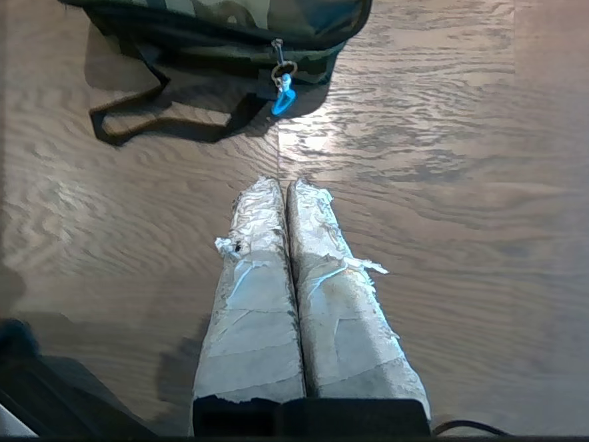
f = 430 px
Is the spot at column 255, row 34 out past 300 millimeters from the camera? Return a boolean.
true

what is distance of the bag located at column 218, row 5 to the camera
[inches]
16.0 inches

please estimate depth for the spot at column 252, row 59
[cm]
44.4 centimeters

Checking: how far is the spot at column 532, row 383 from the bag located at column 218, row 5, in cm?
60.9 centimeters

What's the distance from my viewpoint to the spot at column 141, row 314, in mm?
564 millimeters

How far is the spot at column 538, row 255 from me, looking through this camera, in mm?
609 millimeters

